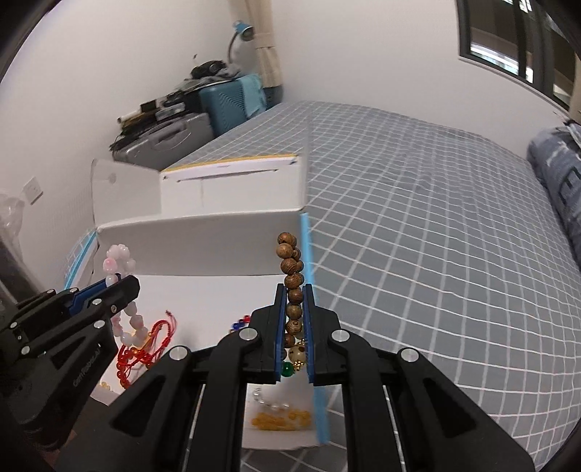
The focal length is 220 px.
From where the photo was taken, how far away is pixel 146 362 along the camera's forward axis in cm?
21.7

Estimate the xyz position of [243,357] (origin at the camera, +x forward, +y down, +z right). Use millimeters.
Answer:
(64, 39, -17)

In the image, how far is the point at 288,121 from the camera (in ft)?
3.049

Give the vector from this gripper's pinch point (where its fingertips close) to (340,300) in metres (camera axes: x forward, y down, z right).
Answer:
(0.168, 0.051, 0.059)

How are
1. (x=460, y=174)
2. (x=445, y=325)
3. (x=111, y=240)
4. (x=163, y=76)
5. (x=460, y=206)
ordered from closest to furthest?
(x=445, y=325) → (x=111, y=240) → (x=460, y=206) → (x=460, y=174) → (x=163, y=76)

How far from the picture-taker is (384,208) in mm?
459

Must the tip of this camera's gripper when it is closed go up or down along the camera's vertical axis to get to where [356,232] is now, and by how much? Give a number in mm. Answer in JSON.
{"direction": "up", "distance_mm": 44}

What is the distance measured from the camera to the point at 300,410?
193mm

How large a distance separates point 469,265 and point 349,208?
27.7cm

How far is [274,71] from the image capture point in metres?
0.969

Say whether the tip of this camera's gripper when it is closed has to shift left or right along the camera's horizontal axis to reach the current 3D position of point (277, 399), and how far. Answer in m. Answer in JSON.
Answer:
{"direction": "left", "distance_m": 0.023}

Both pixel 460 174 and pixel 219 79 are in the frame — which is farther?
pixel 219 79

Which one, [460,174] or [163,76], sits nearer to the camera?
[460,174]

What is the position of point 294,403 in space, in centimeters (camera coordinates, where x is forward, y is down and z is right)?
(19.9, 18.8, -0.3)

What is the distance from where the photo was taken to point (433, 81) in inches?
27.66

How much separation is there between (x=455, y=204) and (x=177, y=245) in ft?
2.010

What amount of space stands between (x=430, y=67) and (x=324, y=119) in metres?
0.603

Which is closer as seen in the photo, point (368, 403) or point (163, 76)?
point (368, 403)

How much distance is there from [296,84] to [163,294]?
4.089ft

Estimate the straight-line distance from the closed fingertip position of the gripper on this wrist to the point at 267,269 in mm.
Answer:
198

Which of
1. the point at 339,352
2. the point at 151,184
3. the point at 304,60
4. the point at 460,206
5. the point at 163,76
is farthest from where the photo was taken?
the point at 304,60

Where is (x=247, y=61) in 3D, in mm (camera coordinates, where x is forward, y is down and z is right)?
(1015, -1045, -295)

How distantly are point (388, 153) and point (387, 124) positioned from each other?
253 millimetres

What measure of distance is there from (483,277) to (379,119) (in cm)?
83.5

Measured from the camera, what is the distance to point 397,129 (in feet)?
2.652

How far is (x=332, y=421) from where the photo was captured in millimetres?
180

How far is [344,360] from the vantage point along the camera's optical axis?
6.3 cm
